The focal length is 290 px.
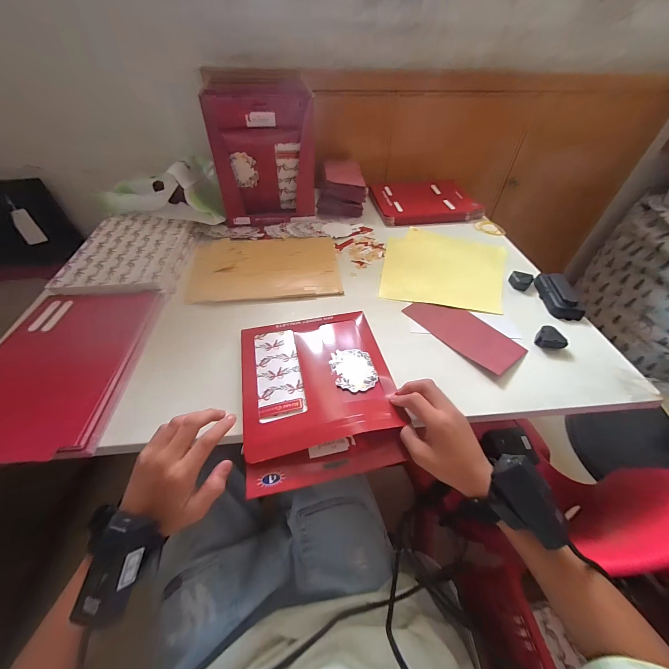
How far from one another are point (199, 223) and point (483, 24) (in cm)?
86.2

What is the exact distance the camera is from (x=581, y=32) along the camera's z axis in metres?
0.740

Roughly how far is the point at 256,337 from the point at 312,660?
0.371 metres

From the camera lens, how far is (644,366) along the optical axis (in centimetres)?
105.4

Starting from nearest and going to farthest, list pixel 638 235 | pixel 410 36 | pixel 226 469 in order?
pixel 226 469, pixel 410 36, pixel 638 235

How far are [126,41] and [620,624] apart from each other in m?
1.298

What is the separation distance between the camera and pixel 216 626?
1.017 feet

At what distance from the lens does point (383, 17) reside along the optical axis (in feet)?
2.218

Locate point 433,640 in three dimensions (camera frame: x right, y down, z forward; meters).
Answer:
(0.111, 0.342, 0.320)

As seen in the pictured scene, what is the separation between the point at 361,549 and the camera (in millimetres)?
366

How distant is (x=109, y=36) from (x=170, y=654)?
3.860 feet

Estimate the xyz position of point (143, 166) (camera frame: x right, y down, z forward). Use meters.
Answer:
(-0.593, -0.521, 0.888)

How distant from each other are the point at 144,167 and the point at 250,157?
1.757 feet

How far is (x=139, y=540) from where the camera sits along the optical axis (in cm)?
22.9

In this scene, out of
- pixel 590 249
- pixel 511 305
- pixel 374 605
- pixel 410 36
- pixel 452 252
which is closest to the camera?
pixel 374 605

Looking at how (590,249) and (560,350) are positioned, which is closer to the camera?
(560,350)

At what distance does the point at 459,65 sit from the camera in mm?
781

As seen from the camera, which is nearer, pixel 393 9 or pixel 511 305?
pixel 511 305

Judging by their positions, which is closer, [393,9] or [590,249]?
[393,9]

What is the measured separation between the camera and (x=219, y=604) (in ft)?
1.079

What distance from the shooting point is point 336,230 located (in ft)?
2.199

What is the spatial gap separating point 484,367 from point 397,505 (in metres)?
0.512

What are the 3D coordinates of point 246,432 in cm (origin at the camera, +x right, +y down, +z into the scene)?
(-10.2, 11.2, 33.0)
